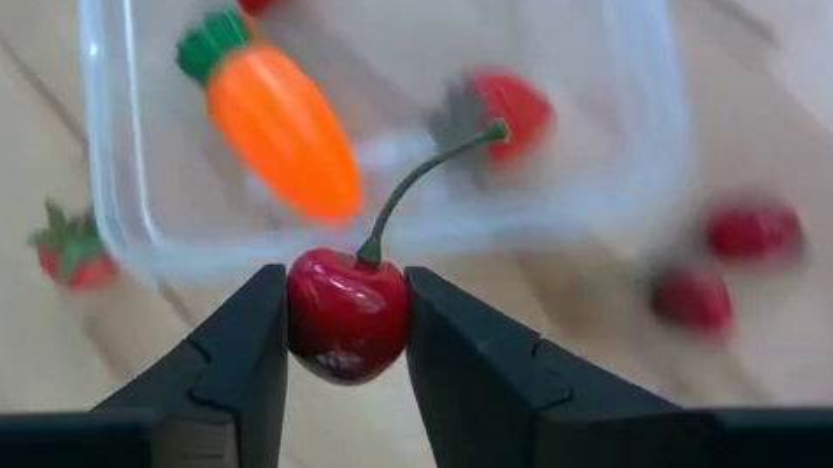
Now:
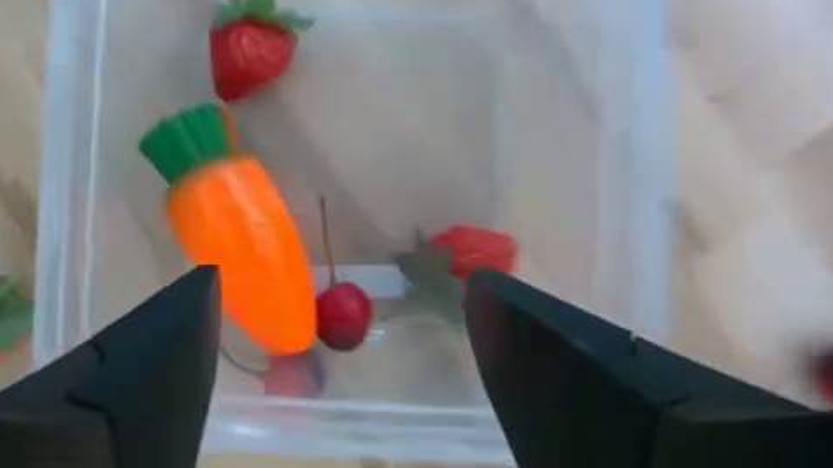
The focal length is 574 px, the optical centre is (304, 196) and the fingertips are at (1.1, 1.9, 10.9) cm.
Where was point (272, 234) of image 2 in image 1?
[301, 104]
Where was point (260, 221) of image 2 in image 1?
[287, 97]
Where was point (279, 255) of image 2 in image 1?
[310, 121]
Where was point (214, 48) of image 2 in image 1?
out of view
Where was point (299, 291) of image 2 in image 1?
[335, 153]
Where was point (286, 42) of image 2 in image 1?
out of view
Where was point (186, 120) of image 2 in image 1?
[209, 24]
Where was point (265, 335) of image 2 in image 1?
[310, 201]
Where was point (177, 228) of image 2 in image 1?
[221, 125]
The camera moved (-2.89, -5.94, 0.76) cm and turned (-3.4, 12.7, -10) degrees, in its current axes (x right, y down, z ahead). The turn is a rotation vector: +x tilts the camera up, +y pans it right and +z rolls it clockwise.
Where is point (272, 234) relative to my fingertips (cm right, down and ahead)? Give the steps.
In image 1: (301, 104)
Lens distortion: small
With the camera's turn undone = (301, 104) rotated by (3.4, -12.7, 10) degrees = (191, 56)
Parallax in y = 56 - 234 = -178 px
Pixels from centre = 56 - 196 = -140 px
Depth = (focal length * move down - pixels from centre * move ahead) / parallax = (574 * (-5.94) - (-140) * 0.76) / (-178) = (-3409.56 - (-106.4)) / (-178) = -3303.16 / (-178) = 18.6 cm
Right of the camera = (x - centre x) * depth / focal length = (272 - 304) * 18.6 / 574 = -1.0 cm
Down from the camera = (y - centre y) * depth / focal length = (234 - 196) * 18.6 / 574 = 1.2 cm
From the fingertips = (right, down, depth) - fingertips = (-1.0, 1.2, 18.6) - (1.1, 1.9, 10.9) = (-2.1, -0.7, 7.7) cm
Between the fingers? no
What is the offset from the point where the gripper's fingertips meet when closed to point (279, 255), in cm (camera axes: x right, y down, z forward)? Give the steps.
In image 1: (310, 121)
Lens distortion: small
With the camera's turn undone = (310, 121) rotated by (3.4, -12.7, 10) degrees = (198, 75)
Parallax in y = 75 - 255 = -180 px
Pixels from centre = 75 - 196 = -121 px
Depth = (focal length * move down - pixels from centre * move ahead) / parallax = (574 * (-5.94) - (-121) * 0.76) / (-180) = (-3409.56 - (-91.96)) / (-180) = -3317.6 / (-180) = 18.4 cm
Right of the camera = (x - centre x) * depth / focal length = (279 - 304) * 18.4 / 574 = -0.8 cm
Down from the camera = (y - centre y) * depth / focal length = (255 - 196) * 18.4 / 574 = 1.9 cm
From the fingertips = (right, down, depth) - fingertips = (-0.8, 1.9, 18.4) - (1.1, 1.9, 10.9) = (-1.9, 0.0, 7.5) cm
Between the fingers? no
